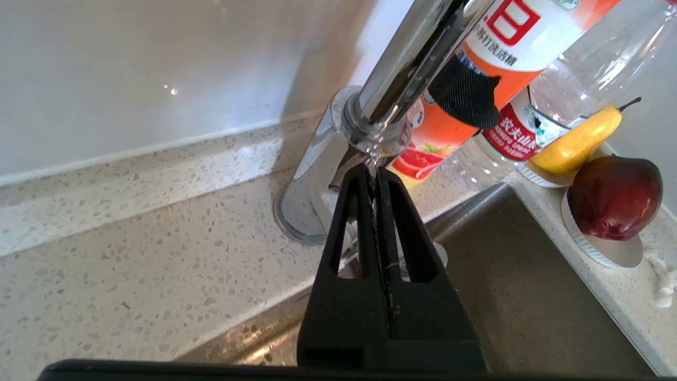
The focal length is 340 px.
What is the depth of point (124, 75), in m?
0.141
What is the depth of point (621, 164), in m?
0.335
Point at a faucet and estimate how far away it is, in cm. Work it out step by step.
Position in the image: (363, 130)
Opposite edges: (341, 89), (410, 130)
Size in the image = sqrt((410 - 341)^2 + (130 - 89)^2) = 80 px
Real size: about 4.1 cm
Distance from the camera = focal length * real size / size in the image = 340 * 4.1 / 80 = 17.4 cm
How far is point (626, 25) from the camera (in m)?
0.206
